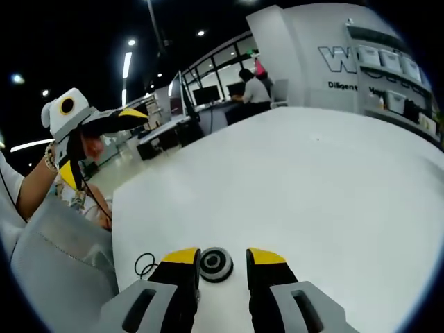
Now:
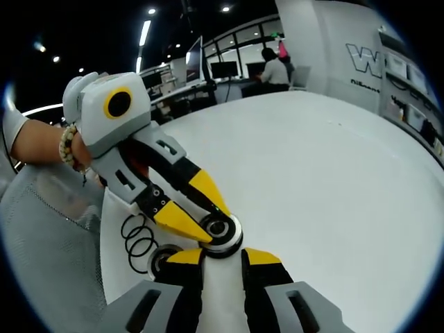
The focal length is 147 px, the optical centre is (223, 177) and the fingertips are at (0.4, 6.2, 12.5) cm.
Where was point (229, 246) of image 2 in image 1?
[222, 273]
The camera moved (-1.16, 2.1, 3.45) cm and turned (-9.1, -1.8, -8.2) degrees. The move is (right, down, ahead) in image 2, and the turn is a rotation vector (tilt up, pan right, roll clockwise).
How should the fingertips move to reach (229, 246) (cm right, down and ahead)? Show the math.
In image 1: (222, 273)
Lens distortion: too large to triangulate
Estimated depth: about 11.0 cm
Right of the camera: about 0.4 cm
Down from the camera: about 5.6 cm
Offset = (right, down, depth) - fingertips = (0.4, 5.6, 11.0) - (0.4, 6.2, 12.5) = (0.0, -0.6, -1.5) cm
If I closed now, would that point be between the fingertips? yes
